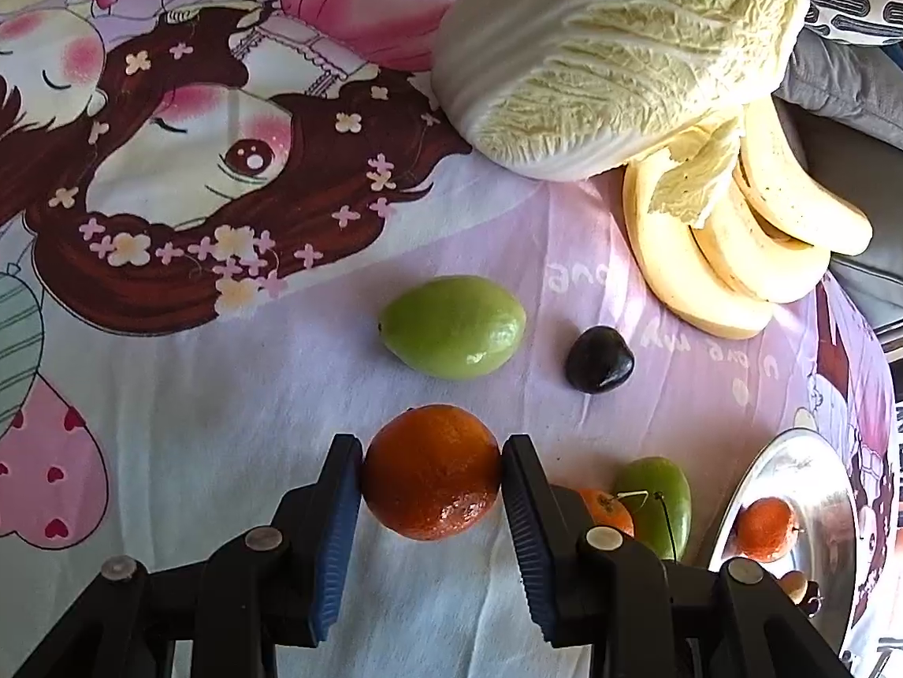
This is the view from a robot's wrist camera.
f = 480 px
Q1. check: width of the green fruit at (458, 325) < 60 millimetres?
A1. yep

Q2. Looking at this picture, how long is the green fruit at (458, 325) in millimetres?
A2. ~54 millimetres

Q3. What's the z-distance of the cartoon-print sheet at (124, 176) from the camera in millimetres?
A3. ~164 millimetres

